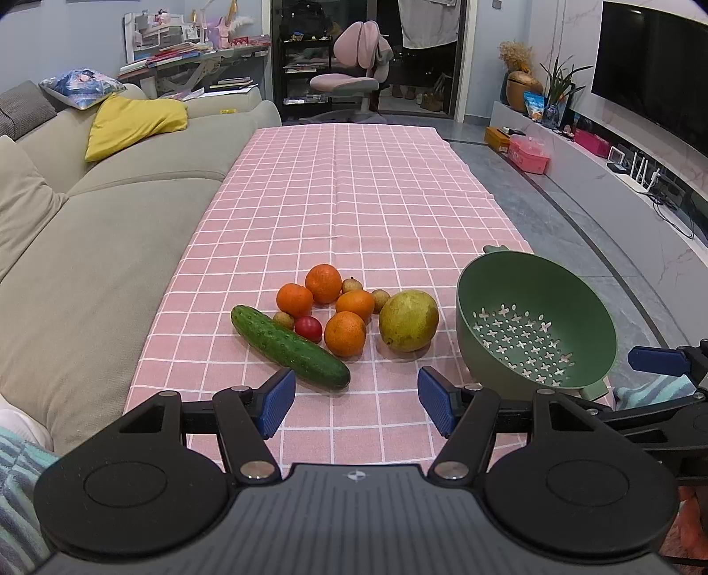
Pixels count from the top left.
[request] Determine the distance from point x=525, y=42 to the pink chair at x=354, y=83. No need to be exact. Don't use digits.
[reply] One hundred sixty-three centimetres.
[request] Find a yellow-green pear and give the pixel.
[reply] x=408, y=313
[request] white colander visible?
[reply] Nope.
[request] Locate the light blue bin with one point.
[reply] Light blue bin not found.
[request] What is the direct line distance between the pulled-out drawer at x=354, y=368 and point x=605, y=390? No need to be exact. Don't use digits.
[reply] Not found.
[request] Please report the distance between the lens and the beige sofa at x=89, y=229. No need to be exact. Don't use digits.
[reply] Fifty-three centimetres.
